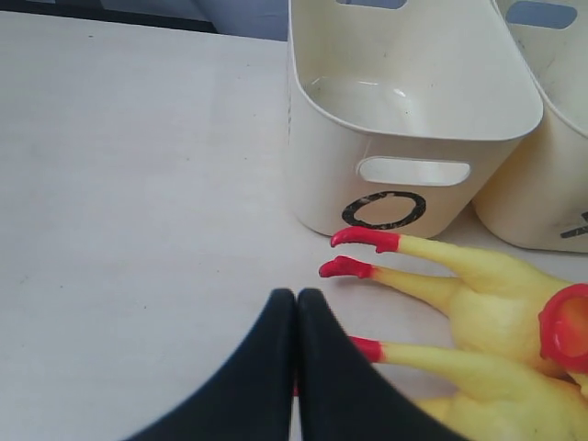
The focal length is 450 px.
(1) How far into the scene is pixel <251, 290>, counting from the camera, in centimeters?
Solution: 36.2
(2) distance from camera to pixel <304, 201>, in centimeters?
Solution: 37.4
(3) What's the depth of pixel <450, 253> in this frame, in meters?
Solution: 0.307
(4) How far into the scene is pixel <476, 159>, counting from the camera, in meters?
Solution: 0.309
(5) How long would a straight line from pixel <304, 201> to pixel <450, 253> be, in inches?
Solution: 4.8
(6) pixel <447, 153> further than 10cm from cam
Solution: Yes
